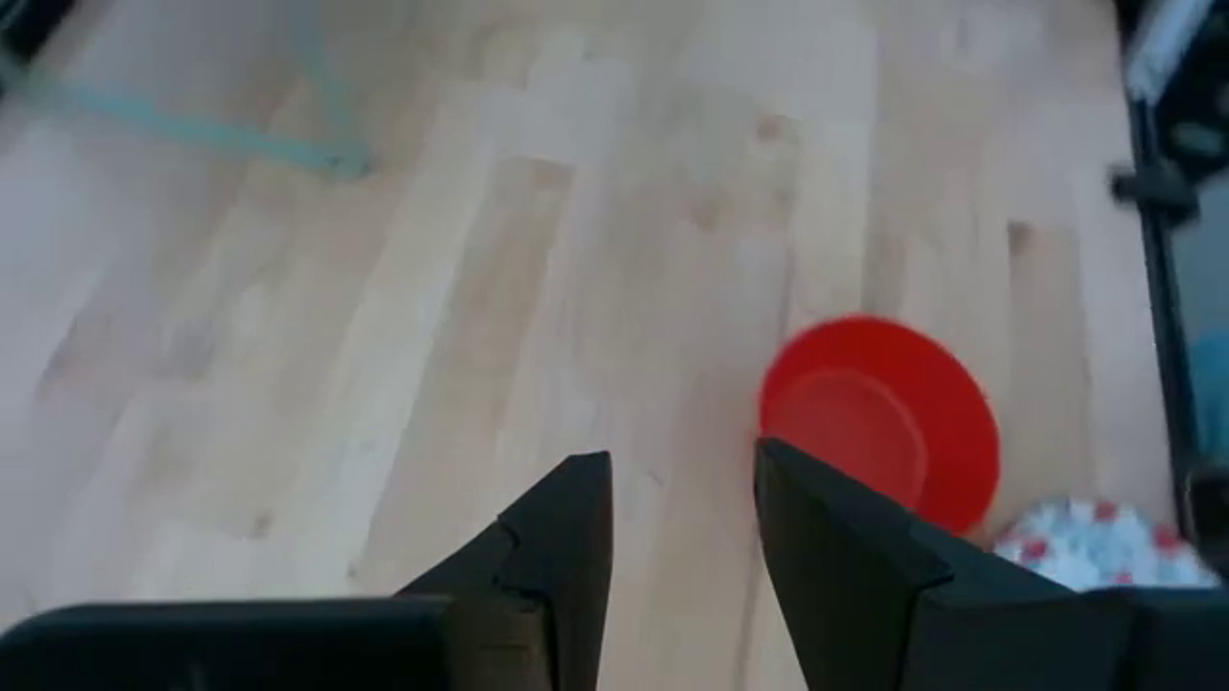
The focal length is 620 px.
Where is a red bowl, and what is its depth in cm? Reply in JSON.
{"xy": [882, 421], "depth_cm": 34.0}
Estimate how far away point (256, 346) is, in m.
0.330
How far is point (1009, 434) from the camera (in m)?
0.346
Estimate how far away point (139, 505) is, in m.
0.297
